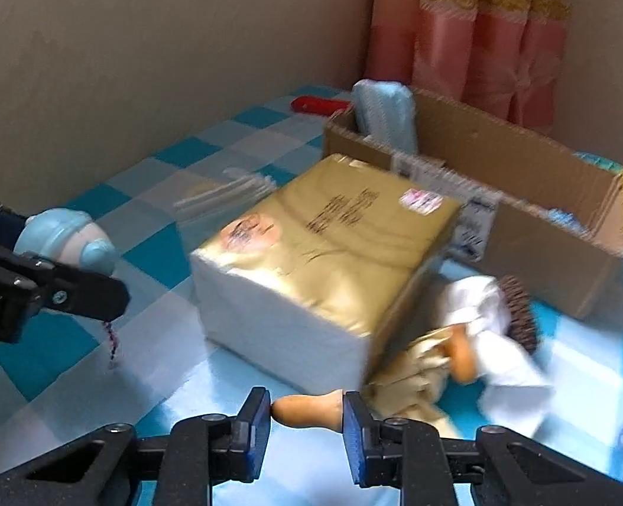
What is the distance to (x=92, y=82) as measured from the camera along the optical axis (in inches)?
12.62

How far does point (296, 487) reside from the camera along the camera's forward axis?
174 millimetres

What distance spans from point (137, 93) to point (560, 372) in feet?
1.33

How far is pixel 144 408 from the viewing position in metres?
0.20

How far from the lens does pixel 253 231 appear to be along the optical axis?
21.6cm

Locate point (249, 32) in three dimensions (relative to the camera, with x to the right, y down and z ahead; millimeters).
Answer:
(-69, -252, 453)

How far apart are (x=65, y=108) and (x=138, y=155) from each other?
10.0 cm

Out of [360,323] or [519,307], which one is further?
[519,307]

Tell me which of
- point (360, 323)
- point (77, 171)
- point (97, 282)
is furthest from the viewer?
point (77, 171)

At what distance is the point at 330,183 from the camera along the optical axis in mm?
256

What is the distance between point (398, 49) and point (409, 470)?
0.68 metres

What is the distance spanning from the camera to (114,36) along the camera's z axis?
1.040 feet

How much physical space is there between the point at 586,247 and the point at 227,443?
9.68 inches

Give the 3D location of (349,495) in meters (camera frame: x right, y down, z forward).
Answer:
(0.017, 0.106, 0.172)

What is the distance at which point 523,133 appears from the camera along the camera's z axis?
0.35 m

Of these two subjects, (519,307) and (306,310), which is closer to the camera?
(306,310)

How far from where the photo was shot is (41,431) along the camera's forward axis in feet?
0.59

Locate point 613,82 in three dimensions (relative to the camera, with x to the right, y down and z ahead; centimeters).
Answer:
(74.4, -44.6, 84.6)

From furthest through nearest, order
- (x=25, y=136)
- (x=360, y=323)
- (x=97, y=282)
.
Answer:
1. (x=25, y=136)
2. (x=360, y=323)
3. (x=97, y=282)

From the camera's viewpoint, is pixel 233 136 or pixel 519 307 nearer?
pixel 519 307

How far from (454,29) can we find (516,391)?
49.0cm

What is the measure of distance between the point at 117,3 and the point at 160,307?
0.26 meters

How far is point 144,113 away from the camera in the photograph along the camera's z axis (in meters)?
0.39
